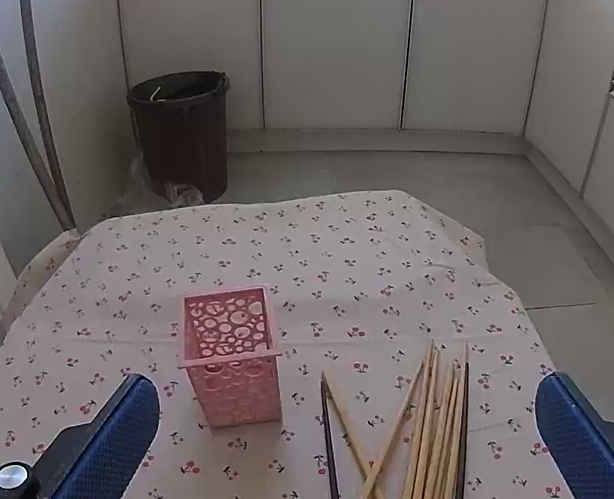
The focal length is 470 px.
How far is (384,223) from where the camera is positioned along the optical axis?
24.68 inches

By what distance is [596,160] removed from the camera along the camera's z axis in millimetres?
958

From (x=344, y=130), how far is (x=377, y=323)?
0.97 metres

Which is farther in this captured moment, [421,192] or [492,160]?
[492,160]

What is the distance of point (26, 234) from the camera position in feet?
2.46

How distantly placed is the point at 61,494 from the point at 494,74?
4.646ft

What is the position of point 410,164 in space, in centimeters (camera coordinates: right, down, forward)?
(30.6, -25.3, 135.2)

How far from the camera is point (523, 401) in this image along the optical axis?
1.294 ft

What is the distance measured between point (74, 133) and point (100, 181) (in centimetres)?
17.4

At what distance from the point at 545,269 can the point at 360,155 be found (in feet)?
2.20

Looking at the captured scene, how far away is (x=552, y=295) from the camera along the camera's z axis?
888 millimetres

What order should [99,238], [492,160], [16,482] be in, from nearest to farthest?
1. [16,482]
2. [99,238]
3. [492,160]

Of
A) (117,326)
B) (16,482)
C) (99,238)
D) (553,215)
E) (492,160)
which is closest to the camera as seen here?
(16,482)

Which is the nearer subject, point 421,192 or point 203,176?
point 203,176

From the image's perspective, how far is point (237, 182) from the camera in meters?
1.28

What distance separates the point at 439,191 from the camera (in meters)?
1.23

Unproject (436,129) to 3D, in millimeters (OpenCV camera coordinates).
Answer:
(391, -368, 1349)

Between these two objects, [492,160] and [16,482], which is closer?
[16,482]

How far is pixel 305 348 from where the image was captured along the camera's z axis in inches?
18.27

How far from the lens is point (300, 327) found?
1.591 ft

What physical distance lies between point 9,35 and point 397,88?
1.01 meters

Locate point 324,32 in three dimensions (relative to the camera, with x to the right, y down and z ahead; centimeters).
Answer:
(3.8, -58.6, 116.2)

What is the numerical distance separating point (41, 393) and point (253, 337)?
238 millimetres
